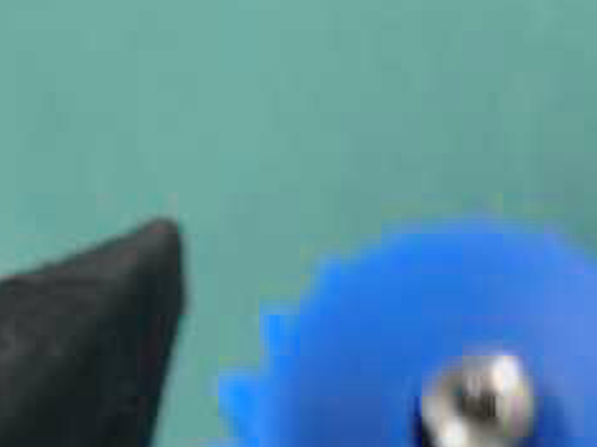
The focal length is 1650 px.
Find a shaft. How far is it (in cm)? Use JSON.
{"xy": [481, 407], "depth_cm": 18.0}
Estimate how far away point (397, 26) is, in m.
0.258
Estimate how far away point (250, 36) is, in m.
0.258
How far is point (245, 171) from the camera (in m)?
0.247
